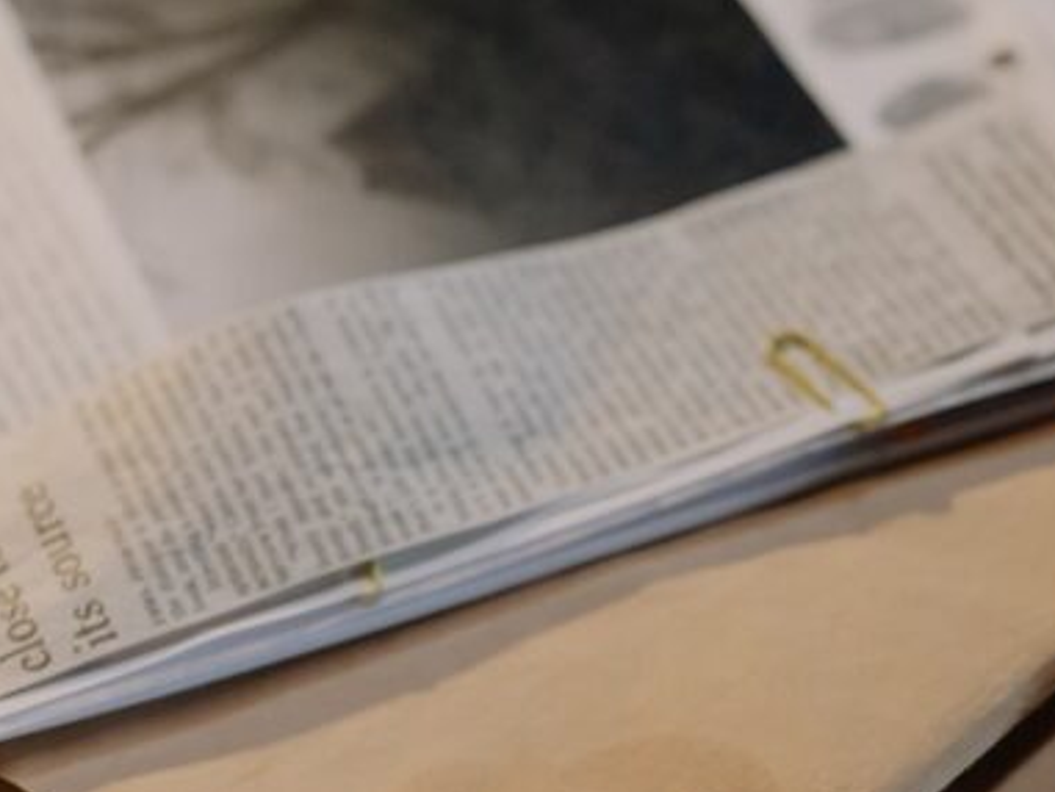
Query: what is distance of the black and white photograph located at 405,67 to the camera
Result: 24.3 in
